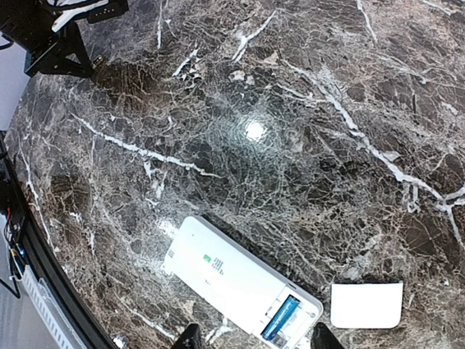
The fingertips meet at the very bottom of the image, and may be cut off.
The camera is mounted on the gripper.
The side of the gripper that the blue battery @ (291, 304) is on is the right.
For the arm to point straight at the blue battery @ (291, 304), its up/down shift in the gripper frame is 8 cm down.
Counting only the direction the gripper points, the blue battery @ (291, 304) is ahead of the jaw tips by 8 cm.
